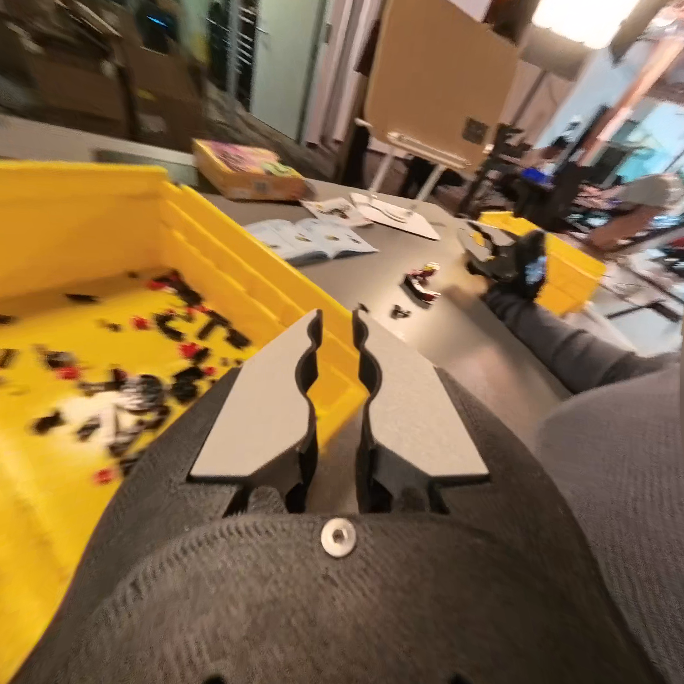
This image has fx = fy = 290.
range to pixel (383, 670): 4 centimetres.
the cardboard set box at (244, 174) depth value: 49 centimetres.
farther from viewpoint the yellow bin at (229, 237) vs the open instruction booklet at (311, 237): The open instruction booklet.
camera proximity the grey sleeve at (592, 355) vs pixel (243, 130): The grey sleeve at (592, 355).
